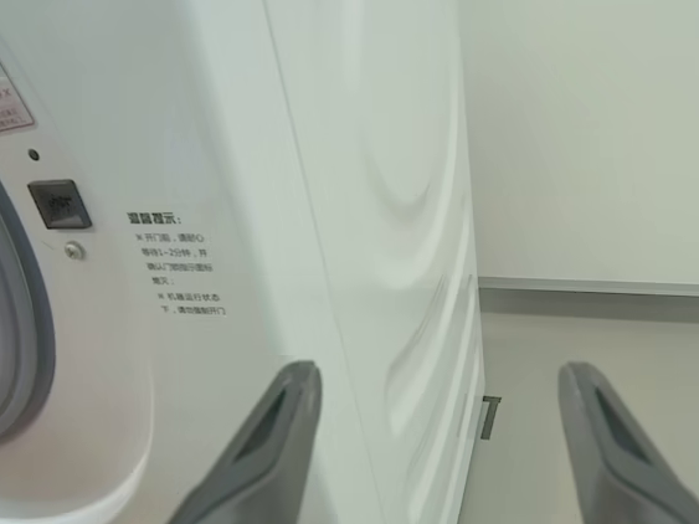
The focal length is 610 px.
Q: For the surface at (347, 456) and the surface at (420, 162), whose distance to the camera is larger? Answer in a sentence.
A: The surface at (420, 162) is further away.
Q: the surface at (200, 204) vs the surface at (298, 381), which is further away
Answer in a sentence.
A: The surface at (200, 204) is farther.
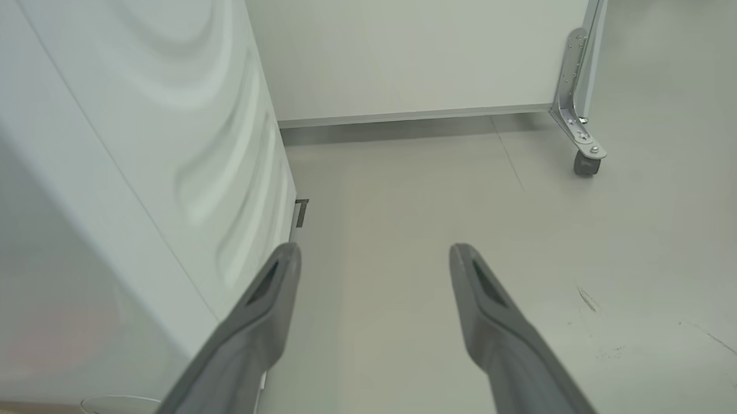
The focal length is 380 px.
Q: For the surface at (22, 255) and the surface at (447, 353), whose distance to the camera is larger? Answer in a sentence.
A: The surface at (447, 353) is further away.
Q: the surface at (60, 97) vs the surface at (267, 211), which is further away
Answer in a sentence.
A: The surface at (267, 211) is farther.
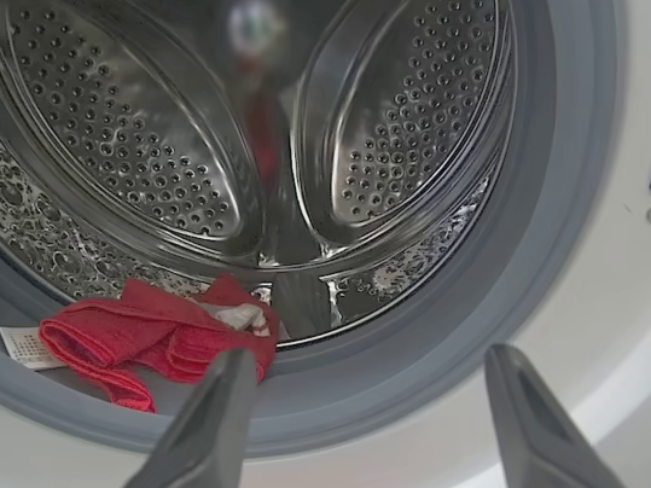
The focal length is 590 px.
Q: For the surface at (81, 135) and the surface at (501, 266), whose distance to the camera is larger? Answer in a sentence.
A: The surface at (81, 135) is further away.
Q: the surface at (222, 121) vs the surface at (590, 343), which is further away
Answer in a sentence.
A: The surface at (222, 121) is farther.
